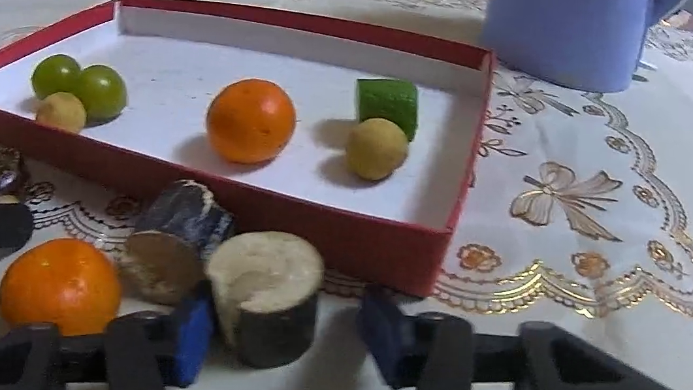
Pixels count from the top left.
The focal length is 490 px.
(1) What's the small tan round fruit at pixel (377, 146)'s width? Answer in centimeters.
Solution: 3
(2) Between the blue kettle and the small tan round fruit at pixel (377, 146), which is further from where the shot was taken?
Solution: blue kettle
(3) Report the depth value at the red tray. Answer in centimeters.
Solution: 37
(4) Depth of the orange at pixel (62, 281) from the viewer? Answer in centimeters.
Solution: 14
